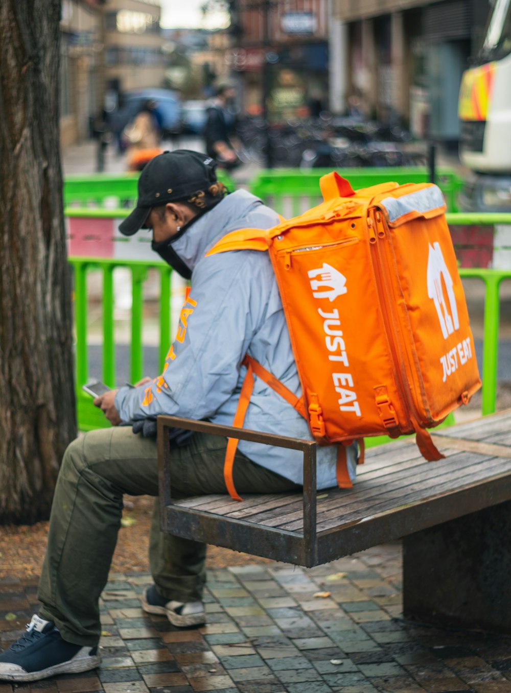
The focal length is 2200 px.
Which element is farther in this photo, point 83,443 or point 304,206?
point 304,206

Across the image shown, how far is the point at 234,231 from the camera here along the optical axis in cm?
645

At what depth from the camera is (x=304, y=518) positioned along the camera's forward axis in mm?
5566

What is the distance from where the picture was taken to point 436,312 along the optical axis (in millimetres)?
5984

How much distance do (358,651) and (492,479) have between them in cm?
82

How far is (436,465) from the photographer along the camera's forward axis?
23.2 ft

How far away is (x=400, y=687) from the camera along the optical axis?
6.53 m

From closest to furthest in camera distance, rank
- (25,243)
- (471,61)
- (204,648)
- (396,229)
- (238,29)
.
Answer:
(396,229) < (204,648) < (25,243) < (471,61) < (238,29)

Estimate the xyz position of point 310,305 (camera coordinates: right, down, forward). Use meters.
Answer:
(0.15, -0.11, 5.93)

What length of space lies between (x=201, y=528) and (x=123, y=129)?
198 ft

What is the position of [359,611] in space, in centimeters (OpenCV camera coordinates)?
(37, 94, 784)

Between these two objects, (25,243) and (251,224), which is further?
(25,243)

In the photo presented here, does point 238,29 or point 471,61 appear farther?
point 238,29

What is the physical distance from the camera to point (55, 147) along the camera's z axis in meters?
8.96

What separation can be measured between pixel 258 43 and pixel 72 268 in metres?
47.3

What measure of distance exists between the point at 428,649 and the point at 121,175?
15.0 metres

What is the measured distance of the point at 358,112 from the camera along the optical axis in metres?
73.4

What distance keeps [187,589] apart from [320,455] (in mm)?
1333

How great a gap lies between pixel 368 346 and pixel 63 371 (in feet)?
11.8

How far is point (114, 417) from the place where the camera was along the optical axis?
6.80m

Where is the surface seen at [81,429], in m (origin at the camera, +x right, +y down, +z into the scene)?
(-0.87, 0.42, 11.05)

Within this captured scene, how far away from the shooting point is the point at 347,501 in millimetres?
6293

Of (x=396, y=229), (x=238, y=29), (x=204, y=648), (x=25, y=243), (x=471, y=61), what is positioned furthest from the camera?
(x=238, y=29)
